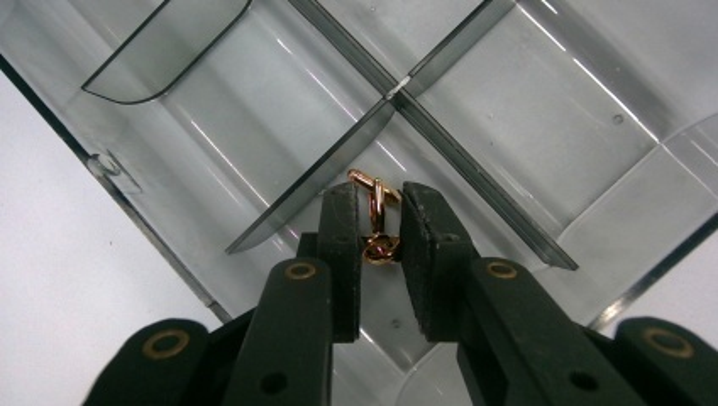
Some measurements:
Please tell me whether point (56, 158) or point (378, 235) is farther from the camera.
I'd go with point (56, 158).
Estimate the camera's range to the small gold clasp at (378, 222). Give it in metres.
0.095 m.
Along the viewing direction, how far away is the divider at (459, 158), in metres?
Somewhere near 0.098 m.
Give me the depth of point (598, 141). Give it in metres.
I'd say 0.106 m.
Tell me the distance between the camera and point (547, 31). Give it in metres.
It's roughly 0.108 m from the lens.
